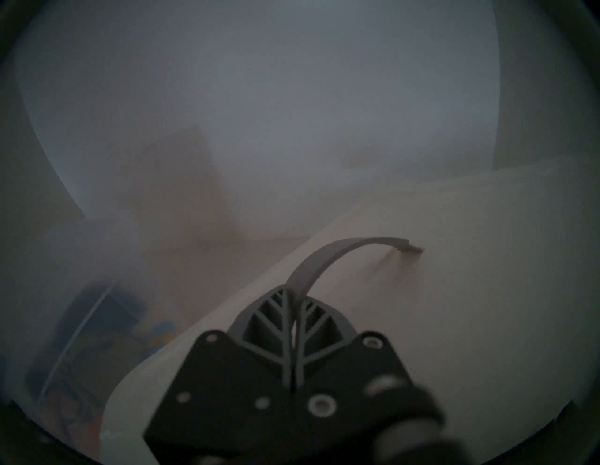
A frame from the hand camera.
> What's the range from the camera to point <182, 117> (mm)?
354
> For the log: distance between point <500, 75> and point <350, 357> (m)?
0.401
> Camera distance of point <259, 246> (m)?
0.498
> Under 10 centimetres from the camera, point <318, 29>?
no
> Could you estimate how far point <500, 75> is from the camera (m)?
0.238
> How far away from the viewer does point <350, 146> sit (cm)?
34.9
